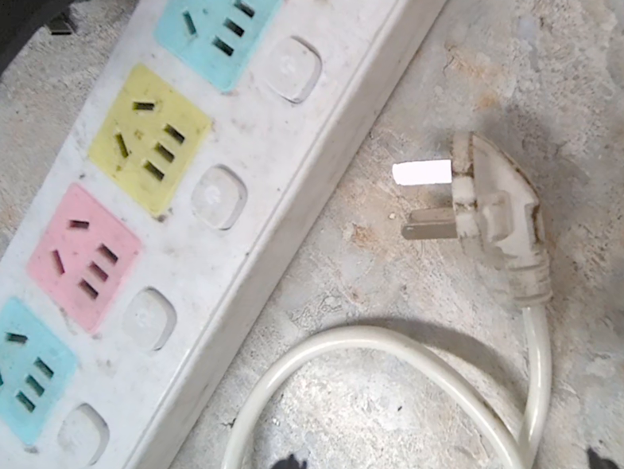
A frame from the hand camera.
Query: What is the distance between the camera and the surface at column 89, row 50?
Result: 233 mm.
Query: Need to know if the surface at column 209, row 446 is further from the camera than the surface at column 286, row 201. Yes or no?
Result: Yes.
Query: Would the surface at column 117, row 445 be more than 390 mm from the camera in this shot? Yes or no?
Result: No.
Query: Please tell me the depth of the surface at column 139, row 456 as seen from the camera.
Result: 190 mm.
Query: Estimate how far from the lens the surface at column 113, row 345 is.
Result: 190 mm.
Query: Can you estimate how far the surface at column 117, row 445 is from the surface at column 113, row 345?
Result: 28 mm.
